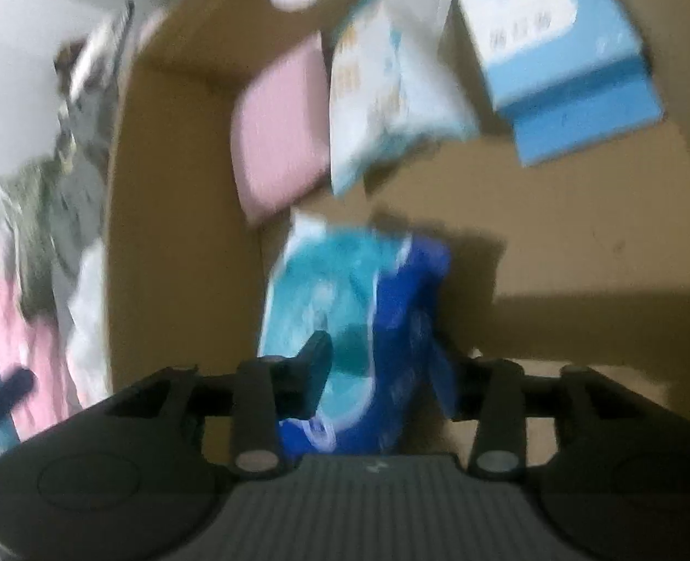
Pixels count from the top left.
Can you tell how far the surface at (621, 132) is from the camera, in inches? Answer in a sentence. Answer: In this image, the depth of the surface at (621, 132) is roughly 5.3 inches.
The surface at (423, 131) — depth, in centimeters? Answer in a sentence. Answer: The distance between the lens and the surface at (423, 131) is 16.9 centimeters.
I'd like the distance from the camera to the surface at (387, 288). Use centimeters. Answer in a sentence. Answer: The range from the camera to the surface at (387, 288) is 13.9 centimeters.
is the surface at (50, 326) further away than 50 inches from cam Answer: no
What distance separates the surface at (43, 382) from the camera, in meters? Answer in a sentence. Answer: The estimated depth of the surface at (43, 382) from the camera is 0.562 meters.
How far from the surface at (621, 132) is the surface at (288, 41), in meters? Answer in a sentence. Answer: The surface at (288, 41) and the surface at (621, 132) sit about 0.214 meters from each other.
